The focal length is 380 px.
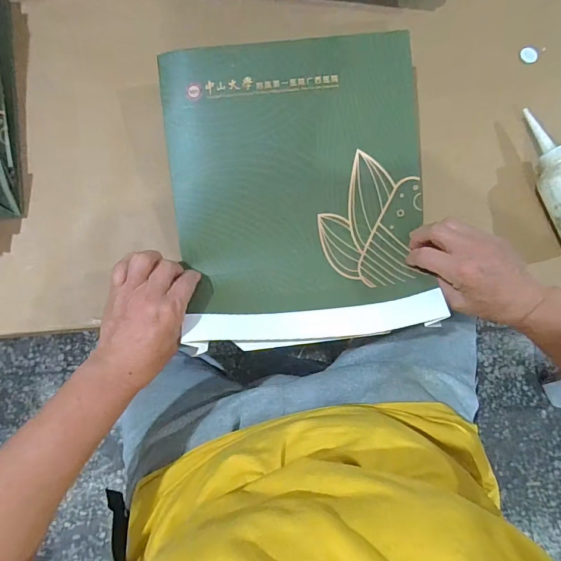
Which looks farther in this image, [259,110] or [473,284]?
[259,110]

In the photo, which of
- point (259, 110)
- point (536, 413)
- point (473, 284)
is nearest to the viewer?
point (473, 284)

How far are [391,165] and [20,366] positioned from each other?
1.100 m

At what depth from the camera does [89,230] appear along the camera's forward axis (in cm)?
42.5

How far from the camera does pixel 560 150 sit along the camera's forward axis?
1.337 ft

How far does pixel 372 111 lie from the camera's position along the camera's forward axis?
40.7 cm

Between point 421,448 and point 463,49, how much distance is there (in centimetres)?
45.2

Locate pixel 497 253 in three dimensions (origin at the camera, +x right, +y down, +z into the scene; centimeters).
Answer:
(19.9, -2.4, 35.1)

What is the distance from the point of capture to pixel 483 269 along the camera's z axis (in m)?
0.347

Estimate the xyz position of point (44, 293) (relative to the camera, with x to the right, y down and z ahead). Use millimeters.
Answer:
(-255, 14, 414)

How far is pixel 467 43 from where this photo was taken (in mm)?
458

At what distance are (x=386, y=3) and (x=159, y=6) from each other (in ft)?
0.889

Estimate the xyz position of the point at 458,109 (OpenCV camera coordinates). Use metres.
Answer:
(0.211, -0.203, 0.454)

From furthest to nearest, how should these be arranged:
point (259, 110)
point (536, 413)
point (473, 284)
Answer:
1. point (536, 413)
2. point (259, 110)
3. point (473, 284)

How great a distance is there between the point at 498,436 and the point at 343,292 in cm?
94.8

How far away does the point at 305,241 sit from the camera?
0.424 meters

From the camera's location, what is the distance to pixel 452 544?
194 millimetres

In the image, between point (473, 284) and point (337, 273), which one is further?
point (337, 273)

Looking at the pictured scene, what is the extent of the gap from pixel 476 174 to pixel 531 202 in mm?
70

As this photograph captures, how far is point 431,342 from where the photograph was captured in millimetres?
507

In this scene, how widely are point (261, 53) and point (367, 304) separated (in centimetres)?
28.2

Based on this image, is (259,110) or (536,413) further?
(536,413)

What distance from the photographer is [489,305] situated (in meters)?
0.343
